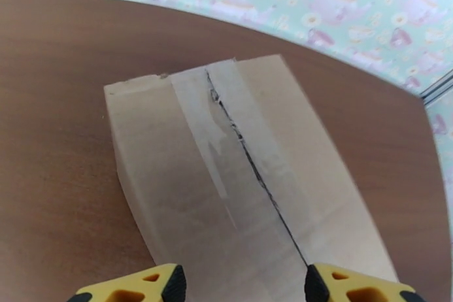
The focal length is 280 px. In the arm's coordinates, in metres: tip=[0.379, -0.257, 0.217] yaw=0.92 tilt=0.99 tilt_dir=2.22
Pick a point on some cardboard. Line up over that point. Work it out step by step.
Cardboard: at (242, 195)
Where the gripper would land: (218, 269)
Gap right in the image ≈ 0.013 m
Gap up in the image ≈ 0.042 m
Image right, in the arm's axes = (cos(yaw), sin(yaw)) = (cos(0.92), sin(0.92)) = (0.606, 0.796)
Image up, in the arm's axes = (-sin(yaw), cos(yaw)) = (-0.796, 0.606)
Move = gap right · image right + gap up · image up = 0.013 · (0.606, 0.796) + 0.042 · (-0.796, 0.606) = (-0.026, 0.036) m
New position = tip + move = (0.379, -0.257) + (-0.026, 0.036) = (0.353, -0.221) m
Distance to move = √((-0.026)² + 0.036²) = 0.044 m
Lined up before the move (within 0.02 m)? 0.044 ≥ 0.02, so no
